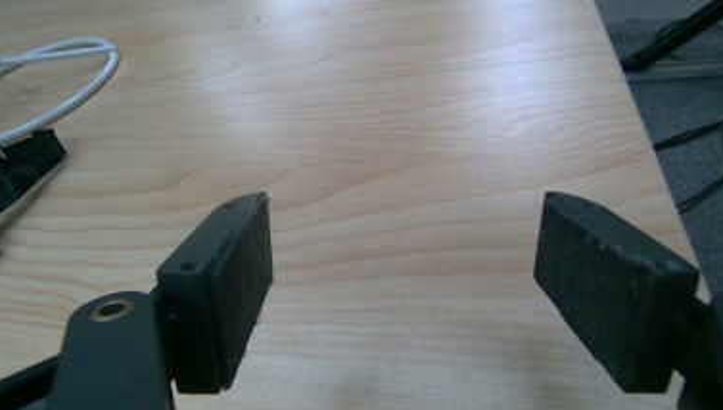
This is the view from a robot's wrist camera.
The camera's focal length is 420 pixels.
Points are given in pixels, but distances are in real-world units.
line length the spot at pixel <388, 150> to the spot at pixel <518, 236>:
6.9 centimetres
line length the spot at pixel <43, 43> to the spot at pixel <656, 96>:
136.9 centimetres
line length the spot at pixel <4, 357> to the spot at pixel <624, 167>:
23.9 centimetres
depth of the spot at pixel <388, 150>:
18.5 centimetres
